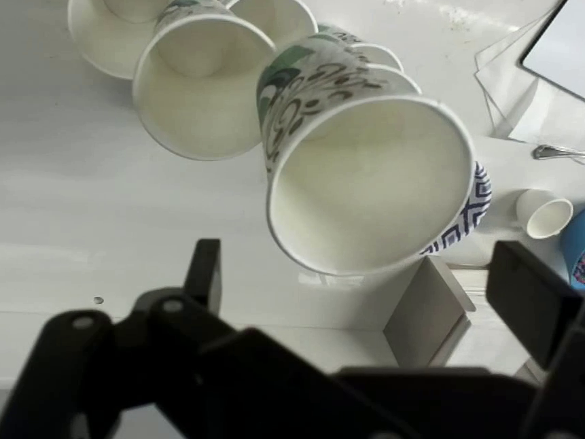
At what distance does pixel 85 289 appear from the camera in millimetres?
631

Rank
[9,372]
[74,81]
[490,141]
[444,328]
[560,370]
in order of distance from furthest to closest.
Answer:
[444,328] → [490,141] → [9,372] → [74,81] → [560,370]

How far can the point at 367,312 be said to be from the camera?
79.5 centimetres

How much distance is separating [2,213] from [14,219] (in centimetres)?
1.4

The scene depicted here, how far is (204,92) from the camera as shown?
35.9cm

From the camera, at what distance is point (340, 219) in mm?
249

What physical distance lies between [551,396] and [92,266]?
1.991 feet

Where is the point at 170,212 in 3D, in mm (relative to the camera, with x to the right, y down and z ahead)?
(-148, -9, 591)

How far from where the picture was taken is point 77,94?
18.96 inches

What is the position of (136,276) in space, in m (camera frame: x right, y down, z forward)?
(-0.203, 0.074, 0.639)

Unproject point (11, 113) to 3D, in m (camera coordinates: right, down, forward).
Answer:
(-0.279, -0.106, 0.476)

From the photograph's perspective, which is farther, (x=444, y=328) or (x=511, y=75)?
(x=444, y=328)

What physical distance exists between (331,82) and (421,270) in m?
0.601

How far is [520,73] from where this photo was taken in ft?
1.942

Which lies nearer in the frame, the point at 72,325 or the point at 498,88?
the point at 72,325

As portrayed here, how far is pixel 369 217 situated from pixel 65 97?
0.370 metres

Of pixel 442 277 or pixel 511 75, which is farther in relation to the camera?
pixel 442 277

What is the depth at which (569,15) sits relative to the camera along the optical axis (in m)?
0.557

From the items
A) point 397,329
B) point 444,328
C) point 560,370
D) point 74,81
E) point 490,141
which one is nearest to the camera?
point 560,370

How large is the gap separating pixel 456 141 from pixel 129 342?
15.4 cm

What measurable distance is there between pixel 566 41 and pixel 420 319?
40.9 centimetres

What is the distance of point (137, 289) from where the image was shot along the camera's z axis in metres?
0.652

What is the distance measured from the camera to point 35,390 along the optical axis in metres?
0.087
